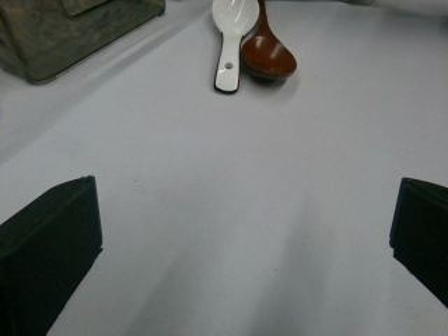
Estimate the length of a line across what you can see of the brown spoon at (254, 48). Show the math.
Actual size ~ 3.0 cm
Endpoints: (241, 56), (277, 37)
Size in pixels = sqrt((277 - 241)**2 + (56 - 37)**2) = 41 px
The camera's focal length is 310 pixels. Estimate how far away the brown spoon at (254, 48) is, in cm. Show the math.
Distance from the camera = focal length * actual size / size in pixels = 310 * 3.0 / 41 = 22.7 cm
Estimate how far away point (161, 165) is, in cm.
16.6
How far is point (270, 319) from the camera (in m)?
0.12
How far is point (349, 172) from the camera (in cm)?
17.7
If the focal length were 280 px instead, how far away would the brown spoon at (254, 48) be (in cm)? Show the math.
Distance from the camera = focal length * actual size / size in pixels = 280 * 3.0 / 41 = 20.5 cm
